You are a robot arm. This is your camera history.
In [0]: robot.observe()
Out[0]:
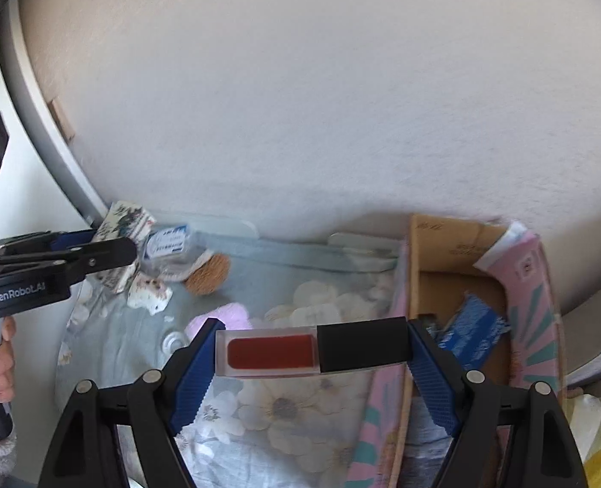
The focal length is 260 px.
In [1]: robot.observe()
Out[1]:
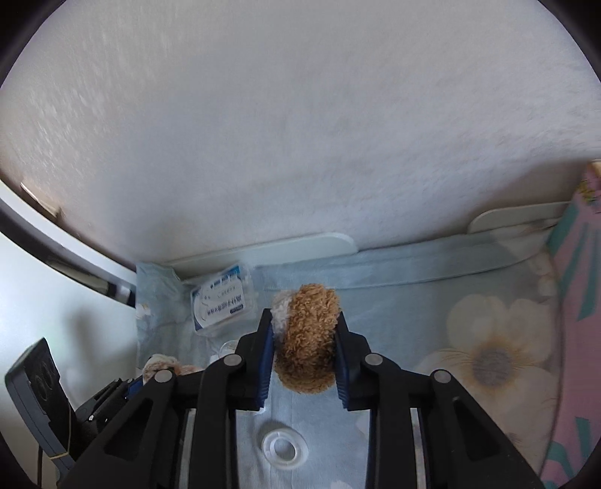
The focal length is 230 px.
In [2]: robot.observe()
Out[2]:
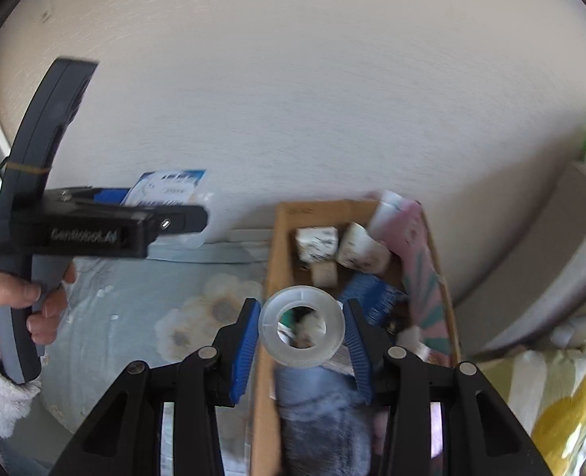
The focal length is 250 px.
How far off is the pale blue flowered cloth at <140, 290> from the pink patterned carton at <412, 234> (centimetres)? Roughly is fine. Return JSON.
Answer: {"estimate_cm": 43}
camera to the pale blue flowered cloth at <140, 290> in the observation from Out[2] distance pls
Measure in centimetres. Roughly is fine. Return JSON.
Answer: {"estimate_cm": 36}
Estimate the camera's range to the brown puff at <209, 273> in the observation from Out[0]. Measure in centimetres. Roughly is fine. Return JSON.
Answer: {"estimate_cm": 32}
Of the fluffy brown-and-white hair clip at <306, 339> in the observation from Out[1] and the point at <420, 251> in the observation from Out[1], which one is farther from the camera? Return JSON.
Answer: {"estimate": "point at <420, 251> in the observation from Out[1]"}
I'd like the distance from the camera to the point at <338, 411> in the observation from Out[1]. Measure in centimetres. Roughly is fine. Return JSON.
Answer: {"estimate_cm": 16}
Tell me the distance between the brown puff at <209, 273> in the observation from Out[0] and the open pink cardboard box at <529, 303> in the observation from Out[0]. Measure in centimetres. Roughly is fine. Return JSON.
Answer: {"estimate_cm": 40}
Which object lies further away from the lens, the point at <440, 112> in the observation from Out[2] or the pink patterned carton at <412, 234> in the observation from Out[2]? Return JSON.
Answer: {"estimate": "pink patterned carton at <412, 234> in the observation from Out[2]"}
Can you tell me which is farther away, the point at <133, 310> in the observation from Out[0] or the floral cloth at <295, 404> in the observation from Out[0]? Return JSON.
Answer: {"estimate": "point at <133, 310> in the observation from Out[0]"}
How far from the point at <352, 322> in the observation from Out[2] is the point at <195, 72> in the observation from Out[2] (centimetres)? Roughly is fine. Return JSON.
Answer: {"estimate_cm": 27}
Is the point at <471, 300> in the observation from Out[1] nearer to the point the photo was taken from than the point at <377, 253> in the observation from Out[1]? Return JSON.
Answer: {"estimate": true}
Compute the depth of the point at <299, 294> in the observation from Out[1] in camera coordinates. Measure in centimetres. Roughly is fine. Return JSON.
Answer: {"estimate_cm": 11}
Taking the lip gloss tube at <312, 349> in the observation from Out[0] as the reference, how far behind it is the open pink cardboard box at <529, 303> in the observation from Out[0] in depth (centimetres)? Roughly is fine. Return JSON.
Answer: {"estimate_cm": 11}
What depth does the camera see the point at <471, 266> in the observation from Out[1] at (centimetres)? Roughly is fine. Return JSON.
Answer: {"estimate_cm": 16}
